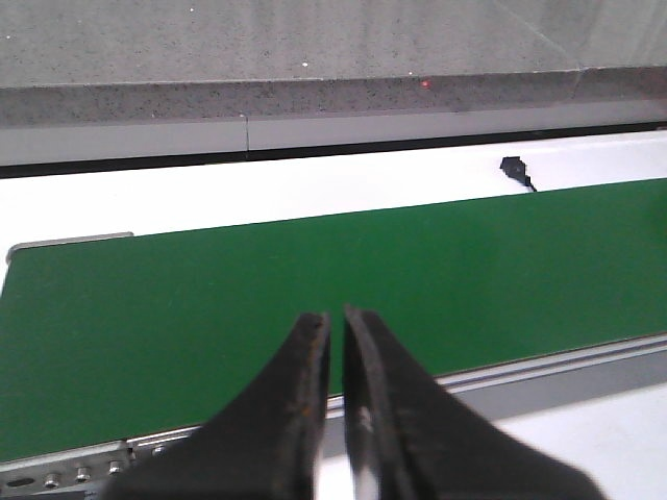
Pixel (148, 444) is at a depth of 264 mm.
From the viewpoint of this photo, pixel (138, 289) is 335 mm away.
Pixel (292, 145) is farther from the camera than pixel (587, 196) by 130 mm.
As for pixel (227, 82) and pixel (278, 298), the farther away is pixel (227, 82).
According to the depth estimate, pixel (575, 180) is 591 mm from the camera.
